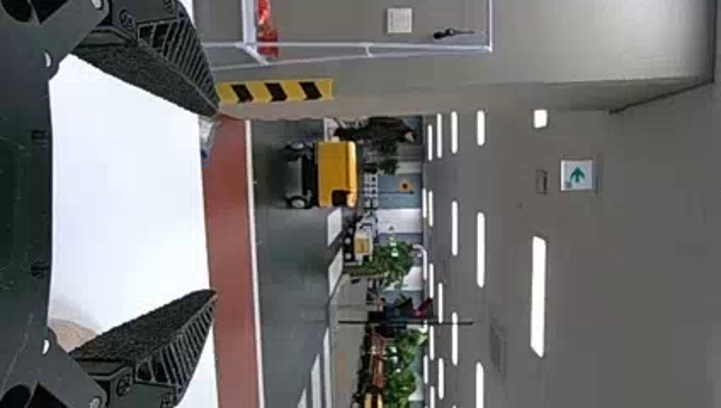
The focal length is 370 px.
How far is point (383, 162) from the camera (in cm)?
1096.9
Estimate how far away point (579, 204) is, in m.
3.070
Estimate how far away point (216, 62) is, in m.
1.938
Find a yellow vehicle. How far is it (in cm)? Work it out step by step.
Pixel: (323, 162)
Edge pixels: (322, 141), (322, 206)
Span in the image = 206 − 141 = 65 px
Actual span ≈ 71.0 cm
Distance = focal length × actual span ÷ span in the image = 370 × 71.0 ÷ 65 = 404.2 cm
